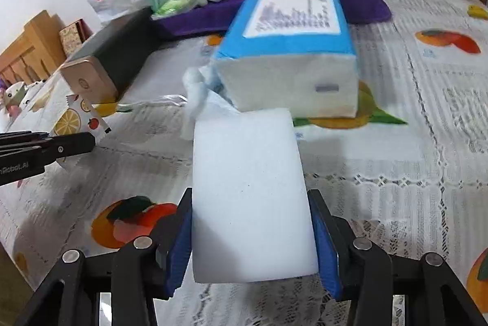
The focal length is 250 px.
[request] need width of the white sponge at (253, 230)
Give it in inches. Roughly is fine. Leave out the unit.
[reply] 2
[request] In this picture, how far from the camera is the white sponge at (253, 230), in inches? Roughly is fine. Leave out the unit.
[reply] 4
